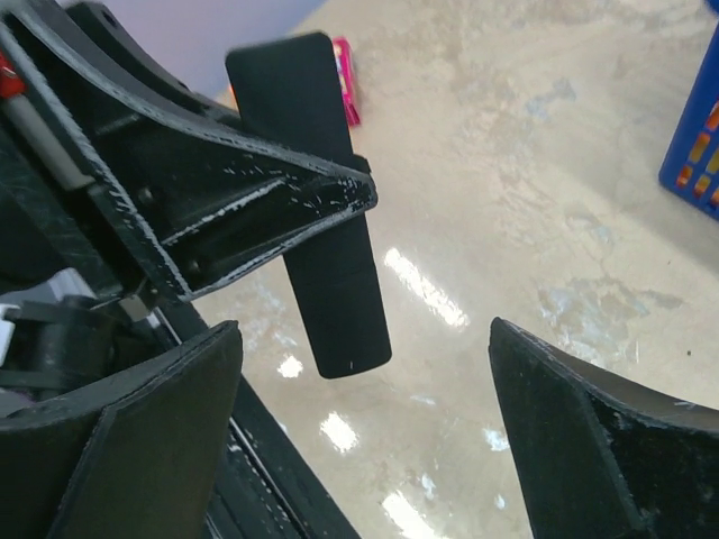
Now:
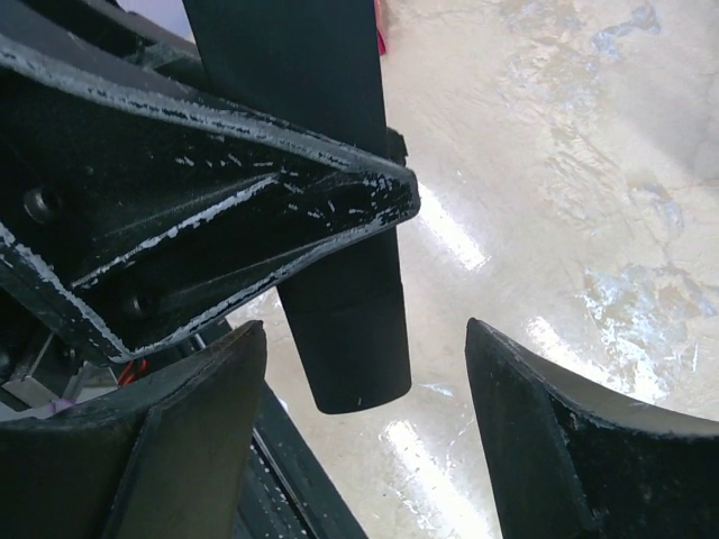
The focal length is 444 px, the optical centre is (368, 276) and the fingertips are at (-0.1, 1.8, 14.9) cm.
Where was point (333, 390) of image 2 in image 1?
[330, 352]
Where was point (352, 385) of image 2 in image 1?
[344, 351]
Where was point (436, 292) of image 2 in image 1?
[415, 314]
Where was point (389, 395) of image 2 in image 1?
[374, 362]
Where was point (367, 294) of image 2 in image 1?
[350, 271]
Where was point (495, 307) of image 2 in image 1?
[467, 322]
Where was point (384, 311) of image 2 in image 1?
[363, 285]
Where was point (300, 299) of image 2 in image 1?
[302, 274]
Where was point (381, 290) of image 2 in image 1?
[359, 267]
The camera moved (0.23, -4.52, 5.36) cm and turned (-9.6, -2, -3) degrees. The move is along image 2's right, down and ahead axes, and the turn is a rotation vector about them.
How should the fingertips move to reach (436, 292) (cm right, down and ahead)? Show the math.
Same point in image 1: (415, 314)
Lens distortion: small
Corrected for the turn = (415, 314) rotated by (9.6, 2, 3) degrees = (431, 242)
Disparity in y = 242 - 292 = -50 px
Pixels from centre = 242 - 276 = -34 px
Depth = (focal length * move down - pixels from centre * move ahead) / disparity = (444 * (-4.52) - (-34) * 5.36) / (-50) = (-2006.88 - (-182.24)) / (-50) = -1824.64 / (-50) = 36.5 cm
Right of the camera = (x - centre x) * depth / focal length = (436 - 368) * 36.5 / 444 = 5.6 cm
Down from the camera = (y - centre y) * depth / focal length = (292 - 276) * 36.5 / 444 = 1.3 cm
From the fingertips = (right, down, depth) - fingertips = (5.6, 1.3, 36.5) - (-0.1, 1.8, 14.9) = (5.7, -0.5, 21.6) cm
Between the fingers? no
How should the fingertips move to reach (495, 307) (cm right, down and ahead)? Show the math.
Same point in image 1: (467, 322)
Lens distortion: small
Corrected for the turn = (467, 322) rotated by (9.6, 2, 3) degrees = (482, 253)
Disparity in y = 253 - 307 = -54 px
Pixels from centre = 253 - 276 = -23 px
Depth = (focal length * move down - pixels from centre * move ahead) / disparity = (444 * (-4.52) - (-23) * 5.36) / (-54) = (-2006.88 - (-123.28)) / (-54) = -1883.6 / (-54) = 34.9 cm
Right of the camera = (x - centre x) * depth / focal length = (495 - 368) * 34.9 / 444 = 10.0 cm
Down from the camera = (y - centre y) * depth / focal length = (307 - 276) * 34.9 / 444 = 2.4 cm
From the fingertips = (right, down, depth) - fingertips = (10.0, 2.4, 34.9) - (-0.1, 1.8, 14.9) = (10.1, 0.6, 20.0) cm
Between the fingers? no
